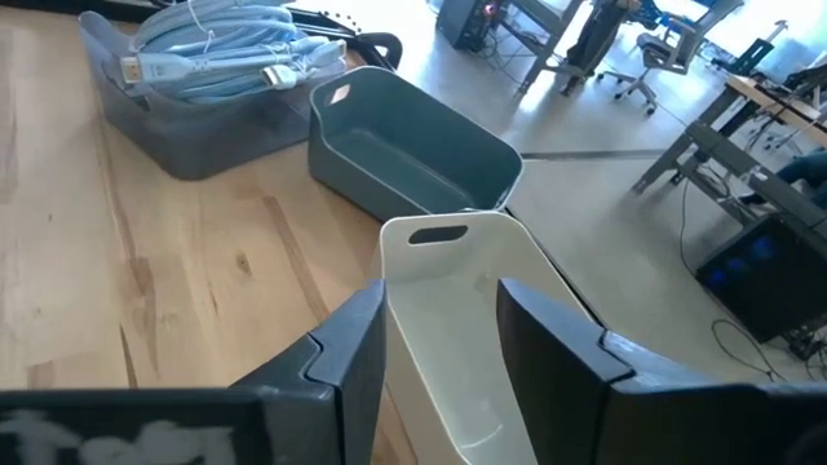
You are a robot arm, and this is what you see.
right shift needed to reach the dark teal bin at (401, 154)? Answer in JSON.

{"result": false}

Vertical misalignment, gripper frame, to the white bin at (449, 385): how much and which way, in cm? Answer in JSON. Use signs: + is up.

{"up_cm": -16}

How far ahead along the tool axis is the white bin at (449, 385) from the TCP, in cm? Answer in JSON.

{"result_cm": 16}

